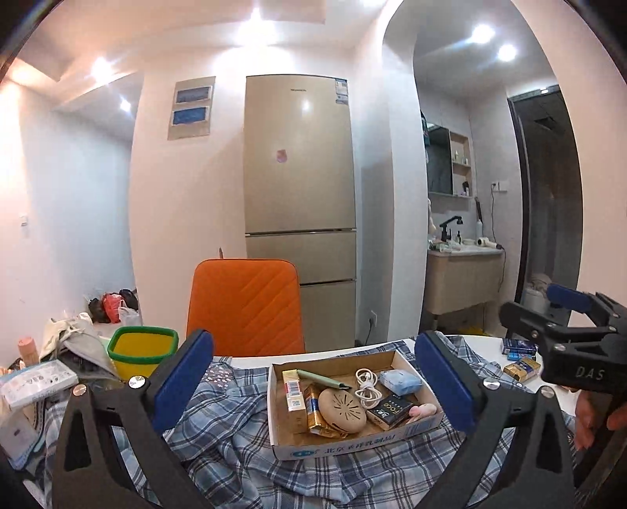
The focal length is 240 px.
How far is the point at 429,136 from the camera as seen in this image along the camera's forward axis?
1584 mm

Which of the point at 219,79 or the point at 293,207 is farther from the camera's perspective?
the point at 219,79

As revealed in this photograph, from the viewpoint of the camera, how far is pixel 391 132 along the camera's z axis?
114.9cm

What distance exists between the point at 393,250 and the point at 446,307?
0.58 meters

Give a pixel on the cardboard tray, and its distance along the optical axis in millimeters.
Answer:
[353, 443], 228 millimeters

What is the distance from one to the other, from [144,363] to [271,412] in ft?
0.73

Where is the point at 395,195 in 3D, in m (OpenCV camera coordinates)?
(0.447, -0.358, 1.214)

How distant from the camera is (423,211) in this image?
1261 millimetres

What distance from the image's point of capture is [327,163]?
104.7 centimetres

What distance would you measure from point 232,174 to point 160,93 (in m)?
0.95

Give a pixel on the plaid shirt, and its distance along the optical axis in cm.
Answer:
[235,443], 24.0 cm

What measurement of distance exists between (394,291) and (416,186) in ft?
2.03

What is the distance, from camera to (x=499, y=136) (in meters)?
1.41

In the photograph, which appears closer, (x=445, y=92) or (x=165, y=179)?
(x=165, y=179)

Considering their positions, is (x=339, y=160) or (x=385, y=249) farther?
(x=385, y=249)

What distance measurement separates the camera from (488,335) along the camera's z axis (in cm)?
168.6

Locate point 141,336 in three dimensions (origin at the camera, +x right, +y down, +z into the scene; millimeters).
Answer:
(-336, 148, 368)

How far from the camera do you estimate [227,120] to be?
1354mm

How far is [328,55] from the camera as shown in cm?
137.6
